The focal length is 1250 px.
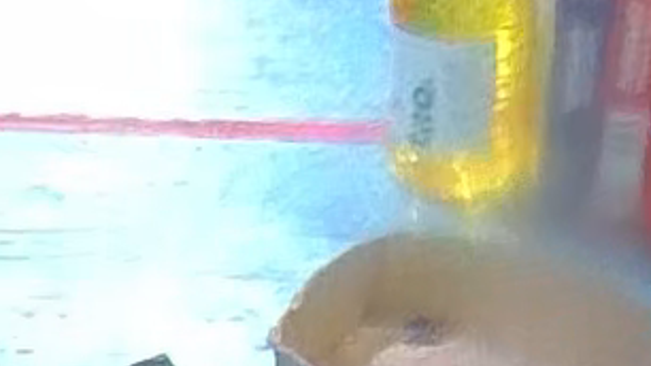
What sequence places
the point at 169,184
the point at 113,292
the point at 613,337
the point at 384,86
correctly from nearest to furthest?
1. the point at 613,337
2. the point at 113,292
3. the point at 169,184
4. the point at 384,86

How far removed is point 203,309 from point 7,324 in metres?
0.205

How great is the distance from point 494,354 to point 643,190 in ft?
0.911

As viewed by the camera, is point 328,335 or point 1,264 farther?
point 1,264

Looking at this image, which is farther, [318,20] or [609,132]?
[318,20]

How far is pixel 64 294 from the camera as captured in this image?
1.309 m

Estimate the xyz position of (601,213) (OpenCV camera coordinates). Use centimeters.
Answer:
(29.8, 3.4, 134.1)

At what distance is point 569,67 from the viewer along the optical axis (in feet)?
4.466

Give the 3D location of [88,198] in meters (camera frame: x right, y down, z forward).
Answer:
(-0.270, 0.018, 1.446)

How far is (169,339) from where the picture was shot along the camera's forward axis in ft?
4.069

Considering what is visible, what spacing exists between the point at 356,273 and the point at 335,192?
29.0cm

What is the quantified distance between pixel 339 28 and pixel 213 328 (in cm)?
63.3

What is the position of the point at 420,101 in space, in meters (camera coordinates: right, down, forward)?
(0.110, -0.095, 1.453)

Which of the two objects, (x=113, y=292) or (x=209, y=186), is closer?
(x=113, y=292)

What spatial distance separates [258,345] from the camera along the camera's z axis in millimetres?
1219

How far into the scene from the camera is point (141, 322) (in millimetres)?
1266

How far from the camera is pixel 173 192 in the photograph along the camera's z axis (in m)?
1.456

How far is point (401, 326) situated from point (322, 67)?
594 mm

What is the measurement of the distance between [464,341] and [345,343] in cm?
11.3

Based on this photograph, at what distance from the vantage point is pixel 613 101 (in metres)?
1.302

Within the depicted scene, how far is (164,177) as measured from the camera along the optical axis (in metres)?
1.469

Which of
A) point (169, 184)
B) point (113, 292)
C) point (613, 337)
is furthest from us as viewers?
point (169, 184)

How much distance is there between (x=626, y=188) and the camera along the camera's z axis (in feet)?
4.353
